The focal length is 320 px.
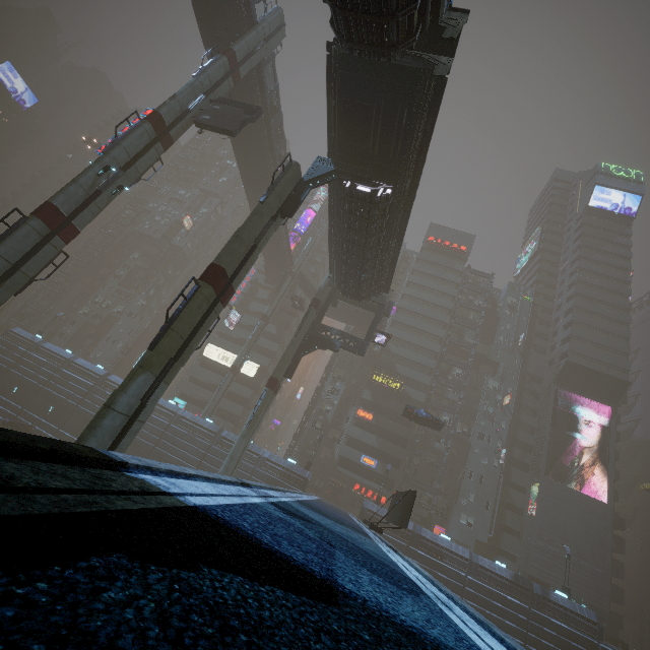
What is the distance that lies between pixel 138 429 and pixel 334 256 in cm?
1913

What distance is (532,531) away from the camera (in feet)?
142

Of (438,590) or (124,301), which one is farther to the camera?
(124,301)

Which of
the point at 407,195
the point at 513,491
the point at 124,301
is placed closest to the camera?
the point at 407,195

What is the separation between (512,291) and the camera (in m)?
62.3

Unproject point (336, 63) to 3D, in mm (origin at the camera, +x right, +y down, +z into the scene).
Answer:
(552, -12366, 15367)

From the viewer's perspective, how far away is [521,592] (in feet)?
105

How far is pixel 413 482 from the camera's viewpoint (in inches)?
1860

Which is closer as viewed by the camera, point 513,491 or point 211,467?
point 211,467

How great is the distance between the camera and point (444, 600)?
4773 millimetres

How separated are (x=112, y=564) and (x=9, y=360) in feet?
196

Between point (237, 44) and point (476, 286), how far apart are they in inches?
2162

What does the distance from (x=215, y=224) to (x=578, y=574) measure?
85.4m

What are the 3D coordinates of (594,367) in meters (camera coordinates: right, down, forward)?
(41.72, 6.52, 50.28)

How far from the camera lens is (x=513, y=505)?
156ft

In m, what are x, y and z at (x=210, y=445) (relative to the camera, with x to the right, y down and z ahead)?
(-13.50, 14.22, 38.41)

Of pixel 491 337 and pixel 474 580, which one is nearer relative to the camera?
pixel 474 580

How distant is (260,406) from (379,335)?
13.3m

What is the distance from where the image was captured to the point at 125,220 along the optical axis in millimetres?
72312

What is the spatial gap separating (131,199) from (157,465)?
88570 mm

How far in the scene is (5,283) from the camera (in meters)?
16.4

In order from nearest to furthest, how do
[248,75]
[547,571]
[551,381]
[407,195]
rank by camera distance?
[407,195] → [248,75] → [547,571] → [551,381]

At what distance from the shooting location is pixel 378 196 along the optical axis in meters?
19.0
